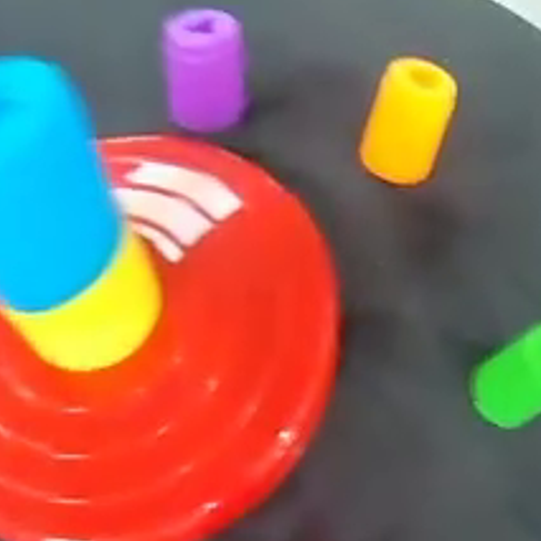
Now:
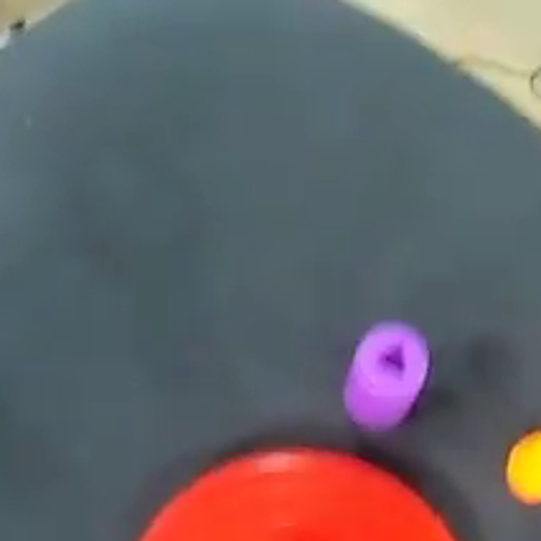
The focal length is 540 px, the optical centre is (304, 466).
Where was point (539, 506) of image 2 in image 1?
[409, 185]
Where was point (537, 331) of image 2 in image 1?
[384, 56]
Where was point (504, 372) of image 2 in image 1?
[349, 82]
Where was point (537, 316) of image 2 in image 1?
[383, 47]
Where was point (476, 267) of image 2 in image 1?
[315, 19]
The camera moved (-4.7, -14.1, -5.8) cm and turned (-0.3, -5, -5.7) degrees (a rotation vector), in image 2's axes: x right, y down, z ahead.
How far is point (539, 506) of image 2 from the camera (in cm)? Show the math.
Match in image 1: (409, 185)
Lens distortion: too large to triangulate
Estimated depth ≈ 26.4 cm
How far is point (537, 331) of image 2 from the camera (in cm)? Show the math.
Match in image 1: (384, 56)
Lens distortion: too large to triangulate
Estimated depth ≈ 27.8 cm
